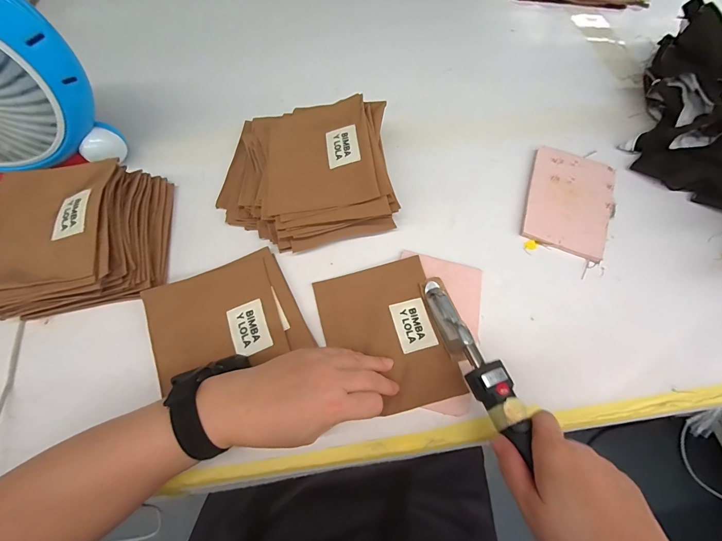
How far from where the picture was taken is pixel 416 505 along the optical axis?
44.8cm

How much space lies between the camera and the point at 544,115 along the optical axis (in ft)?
1.921

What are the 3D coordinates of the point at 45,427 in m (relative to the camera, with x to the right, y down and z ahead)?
(-0.325, 0.161, 0.339)

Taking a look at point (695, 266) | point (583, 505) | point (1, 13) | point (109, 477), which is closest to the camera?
point (583, 505)

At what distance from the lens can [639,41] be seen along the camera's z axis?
68.1cm

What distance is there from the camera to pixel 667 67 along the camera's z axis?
557 mm

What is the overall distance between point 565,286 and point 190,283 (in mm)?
463

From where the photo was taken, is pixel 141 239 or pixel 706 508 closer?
pixel 141 239

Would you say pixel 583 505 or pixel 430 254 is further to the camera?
pixel 430 254

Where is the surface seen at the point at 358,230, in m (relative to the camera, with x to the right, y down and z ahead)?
(-0.004, -0.052, 0.432)

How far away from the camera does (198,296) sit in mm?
387

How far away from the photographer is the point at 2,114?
37.0cm

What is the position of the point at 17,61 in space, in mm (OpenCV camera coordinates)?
(-357, -217, 342)

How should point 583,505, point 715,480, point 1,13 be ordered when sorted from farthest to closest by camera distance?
point 715,480, point 1,13, point 583,505

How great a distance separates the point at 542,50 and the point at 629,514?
776 millimetres

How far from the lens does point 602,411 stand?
35.1 centimetres

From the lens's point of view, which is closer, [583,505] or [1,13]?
[583,505]

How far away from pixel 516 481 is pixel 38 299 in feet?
1.606

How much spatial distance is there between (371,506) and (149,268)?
0.418 metres

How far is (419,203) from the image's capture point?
45.6 centimetres

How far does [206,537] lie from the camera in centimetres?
42.8

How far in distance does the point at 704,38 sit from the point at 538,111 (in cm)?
24.7

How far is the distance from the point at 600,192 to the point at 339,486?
0.568 metres
